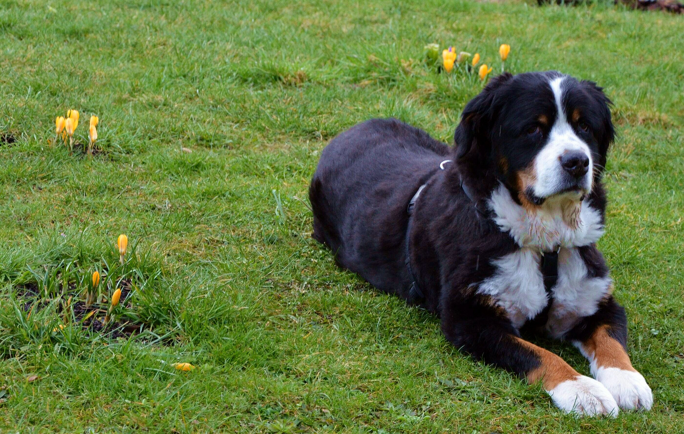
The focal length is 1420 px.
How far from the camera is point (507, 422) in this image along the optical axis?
6035 millimetres

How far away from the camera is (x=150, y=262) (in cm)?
747

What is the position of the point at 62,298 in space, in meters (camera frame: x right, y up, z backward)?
(-1.35, -0.40, -6.86)

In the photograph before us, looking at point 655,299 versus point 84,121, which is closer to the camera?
point 655,299

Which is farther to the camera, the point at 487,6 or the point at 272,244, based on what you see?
the point at 487,6

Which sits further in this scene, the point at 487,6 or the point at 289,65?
the point at 487,6

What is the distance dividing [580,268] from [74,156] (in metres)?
5.07

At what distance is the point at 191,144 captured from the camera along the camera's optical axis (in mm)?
12187

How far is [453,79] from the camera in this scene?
1440 cm

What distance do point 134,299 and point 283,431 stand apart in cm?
150

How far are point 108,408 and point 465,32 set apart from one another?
501 inches

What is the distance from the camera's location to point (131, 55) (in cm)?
1492

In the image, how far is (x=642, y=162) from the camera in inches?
503

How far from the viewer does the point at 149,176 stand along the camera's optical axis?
10.9m

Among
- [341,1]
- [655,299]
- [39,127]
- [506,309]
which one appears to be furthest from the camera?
[341,1]

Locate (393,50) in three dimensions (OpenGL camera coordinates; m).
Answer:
(0.56, 1.79, -15.30)

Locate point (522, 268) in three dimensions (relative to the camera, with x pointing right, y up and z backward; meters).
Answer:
(0.89, -0.25, -7.02)

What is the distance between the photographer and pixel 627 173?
12.5 m

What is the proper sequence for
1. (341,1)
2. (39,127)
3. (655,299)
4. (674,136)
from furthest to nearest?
1. (341,1)
2. (674,136)
3. (39,127)
4. (655,299)

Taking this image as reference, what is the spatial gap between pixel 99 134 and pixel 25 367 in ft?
18.3

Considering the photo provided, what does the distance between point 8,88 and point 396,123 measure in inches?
157

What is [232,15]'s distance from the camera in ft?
58.2

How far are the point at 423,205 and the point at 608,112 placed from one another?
1134 mm
